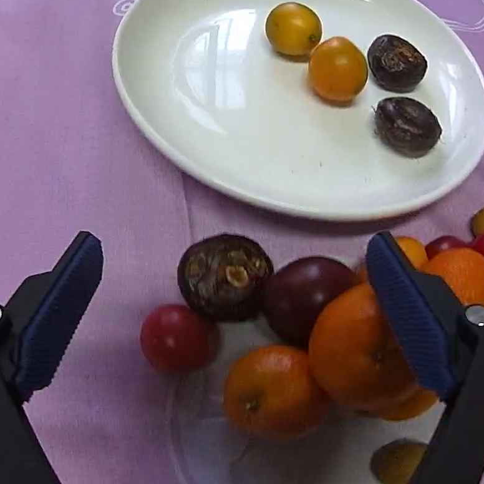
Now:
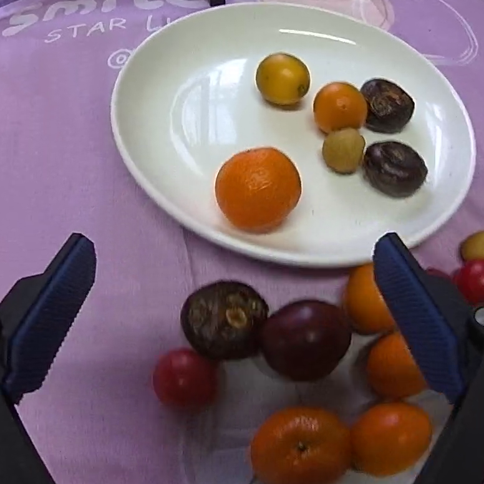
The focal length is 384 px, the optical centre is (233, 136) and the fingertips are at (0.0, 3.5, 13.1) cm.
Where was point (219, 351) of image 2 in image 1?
[215, 310]
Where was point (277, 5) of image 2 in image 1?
out of view
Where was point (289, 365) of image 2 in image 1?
[292, 327]
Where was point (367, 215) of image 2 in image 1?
[378, 172]
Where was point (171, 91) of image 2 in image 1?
[177, 37]
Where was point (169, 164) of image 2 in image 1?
[171, 109]
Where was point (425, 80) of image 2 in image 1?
[439, 40]
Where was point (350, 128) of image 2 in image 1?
[361, 83]
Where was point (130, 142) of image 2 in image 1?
[132, 87]
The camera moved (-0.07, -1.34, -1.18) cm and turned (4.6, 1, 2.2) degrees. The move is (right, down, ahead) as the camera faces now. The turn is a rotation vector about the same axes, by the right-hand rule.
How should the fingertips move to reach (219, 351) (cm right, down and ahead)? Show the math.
In image 1: (215, 310)
Lens distortion: too large to triangulate
Depth: about 15.7 cm
Right of the camera: about -0.6 cm
Down from the camera: about 9.9 cm
Offset = (right, down, depth) - fingertips = (-0.6, 9.9, 15.7) - (0.0, 3.5, 13.1) = (-0.6, 6.4, 2.6) cm
Between the fingers? no
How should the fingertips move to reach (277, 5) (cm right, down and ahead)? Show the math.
In image 1: out of view, so can't triangulate
Depth: about 34.3 cm
Right of the camera: about 4.2 cm
Down from the camera: about -12.2 cm
Offset = (right, down, depth) - fingertips = (4.2, -12.2, 34.3) - (0.0, 3.5, 13.1) = (4.2, -15.7, 21.2) cm
Between the fingers? no
